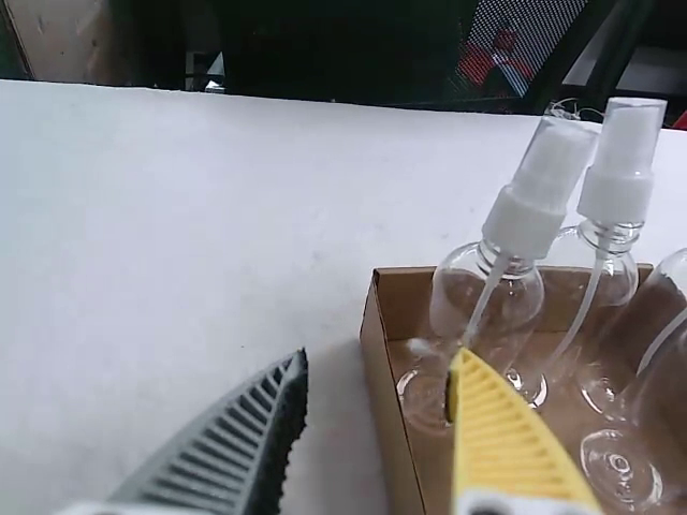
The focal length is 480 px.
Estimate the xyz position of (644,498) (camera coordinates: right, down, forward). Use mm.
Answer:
(136, 109, 219)

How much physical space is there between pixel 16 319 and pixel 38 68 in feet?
2.774

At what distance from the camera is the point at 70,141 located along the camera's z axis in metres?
0.374

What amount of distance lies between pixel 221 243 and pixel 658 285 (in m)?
0.249

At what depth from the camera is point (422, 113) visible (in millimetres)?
460

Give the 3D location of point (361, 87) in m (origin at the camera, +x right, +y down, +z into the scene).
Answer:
(0.022, -0.222, 0.630)

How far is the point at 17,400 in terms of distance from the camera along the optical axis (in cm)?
23.1

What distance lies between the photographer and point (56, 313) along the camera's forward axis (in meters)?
0.266

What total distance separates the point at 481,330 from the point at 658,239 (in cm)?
24.6

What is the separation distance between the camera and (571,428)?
0.239 meters

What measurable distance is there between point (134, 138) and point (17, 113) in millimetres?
103

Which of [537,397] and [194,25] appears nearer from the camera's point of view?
[537,397]

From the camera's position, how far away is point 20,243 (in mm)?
298

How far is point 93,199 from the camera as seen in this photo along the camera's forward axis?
33.1 cm

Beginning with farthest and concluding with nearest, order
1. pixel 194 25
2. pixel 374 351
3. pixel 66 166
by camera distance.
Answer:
pixel 194 25 → pixel 66 166 → pixel 374 351

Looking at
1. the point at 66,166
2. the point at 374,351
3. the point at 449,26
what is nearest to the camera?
the point at 374,351

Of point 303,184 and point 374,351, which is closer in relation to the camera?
point 374,351

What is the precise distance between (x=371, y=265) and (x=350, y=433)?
4.44 inches

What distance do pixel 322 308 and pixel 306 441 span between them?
3.11 inches

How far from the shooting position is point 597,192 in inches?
6.60

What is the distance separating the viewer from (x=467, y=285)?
0.180 m

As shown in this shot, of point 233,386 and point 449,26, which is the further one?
point 449,26

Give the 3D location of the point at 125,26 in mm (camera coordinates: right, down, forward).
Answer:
(-567, -599, 1256)
